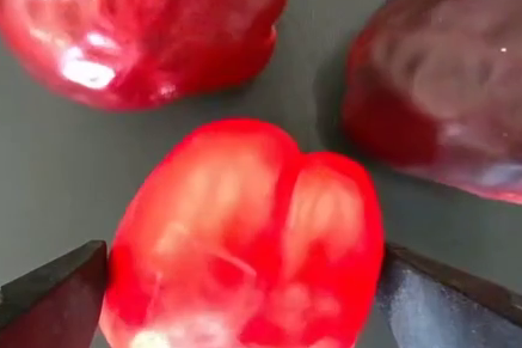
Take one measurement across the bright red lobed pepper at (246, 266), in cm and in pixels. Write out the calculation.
Physical size ≈ 6.6 cm
Edges: (113, 245), (375, 288)
Size in pixels = √((375 - 113)² + (288 - 245)²) = 266 px
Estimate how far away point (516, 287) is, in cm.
13.8
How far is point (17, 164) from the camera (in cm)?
16.7
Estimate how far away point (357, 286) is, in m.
0.090
